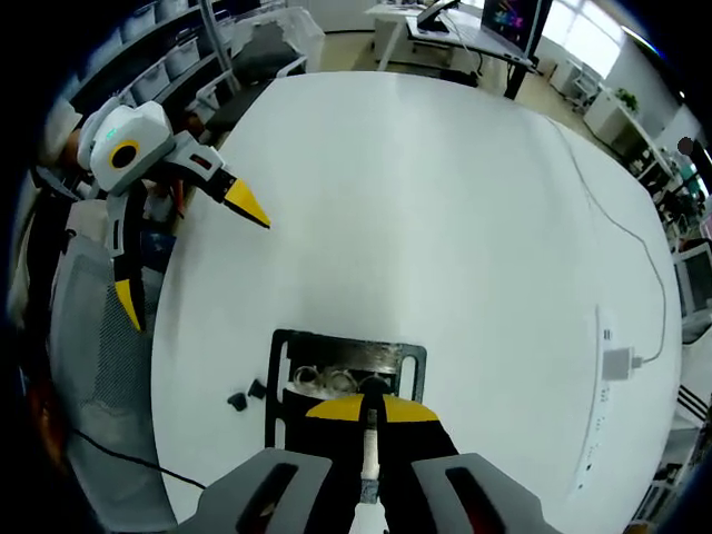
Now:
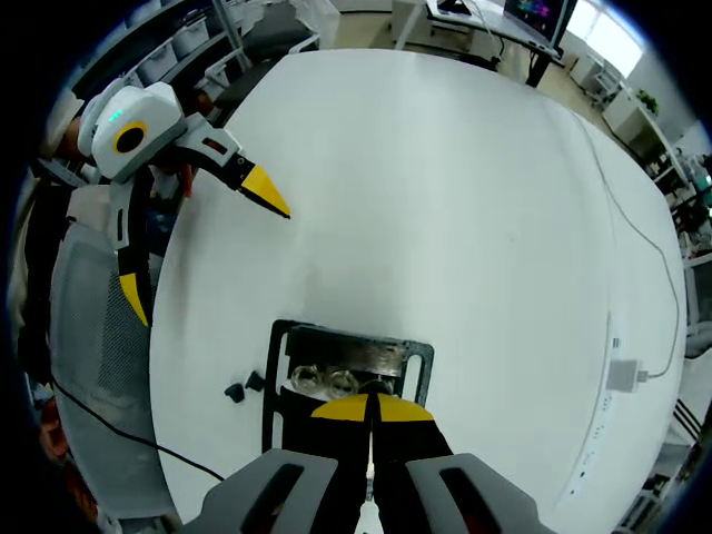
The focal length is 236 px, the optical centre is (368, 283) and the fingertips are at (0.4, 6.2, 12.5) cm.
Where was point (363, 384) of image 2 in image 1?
[360, 382]
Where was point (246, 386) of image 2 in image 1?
[249, 394]
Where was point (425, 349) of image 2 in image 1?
[418, 351]
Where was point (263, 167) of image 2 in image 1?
[246, 182]
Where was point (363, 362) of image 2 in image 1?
[360, 361]
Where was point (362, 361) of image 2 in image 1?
[359, 360]
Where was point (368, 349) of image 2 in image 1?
[364, 350]
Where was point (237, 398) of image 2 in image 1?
[240, 407]
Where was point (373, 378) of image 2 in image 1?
[369, 375]
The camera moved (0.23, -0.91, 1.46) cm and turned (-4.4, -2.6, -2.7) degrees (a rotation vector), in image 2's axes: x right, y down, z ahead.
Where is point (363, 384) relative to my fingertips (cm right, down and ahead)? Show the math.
In image 1: (360, 382)
Lens distortion: small
Corrected for the turn = (360, 382) rotated by (4.4, 2.6, 2.7) degrees = (367, 361)
Shift in y = 361 - 384 = -23 px
Pixels from centre = 361 - 283 = 78 px
Depth = (focal length × move down - pixels from centre × move ahead) / shift = (236 × (-0.91) - 78 × 1.46) / (-23) = (-214.76 - 113.88) / (-23) = -328.64 / (-23) = 14.3 cm
Right of the camera ≈ -0.3 cm
Down from the camera ≈ 6.5 cm
From the fingertips = (right, down, depth) - fingertips = (-0.3, 6.5, 14.3) - (0.4, 6.2, 12.5) = (-0.7, 0.3, 1.8) cm
Between the fingers? no
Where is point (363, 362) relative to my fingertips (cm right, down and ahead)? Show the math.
In image 1: (360, 361)
Lens distortion: small
Corrected for the turn = (360, 361) rotated by (4.4, 2.6, 2.7) degrees = (368, 341)
Shift in y = 341 - 362 = -21 px
Pixels from centre = 341 - 283 = 58 px
Depth = (focal length × move down - pixels from centre × move ahead) / shift = (236 × (-0.91) - 58 × 1.46) / (-21) = (-214.76 - 84.68) / (-21) = -299.44 / (-21) = 14.3 cm
Right of the camera ≈ -0.3 cm
Down from the camera ≈ 5.0 cm
From the fingertips = (right, down, depth) - fingertips = (-0.3, 5.0, 14.3) - (0.4, 6.2, 12.5) = (-0.7, -1.2, 1.8) cm
Between the fingers? no
